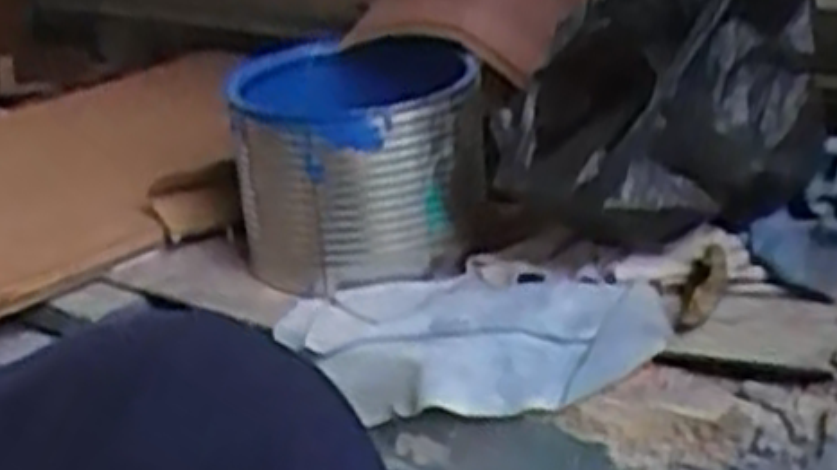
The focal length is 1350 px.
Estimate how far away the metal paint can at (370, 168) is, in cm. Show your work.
Edge pixels: (236, 169), (485, 171)
Physical size ~ 15.4 cm
Apparent size = sqrt((485 - 236)**2 + (171 - 169)**2) = 249 px
Depth = focal length * physical size / apparent size = 1350 * 15.4 / 249 = 83.5 cm
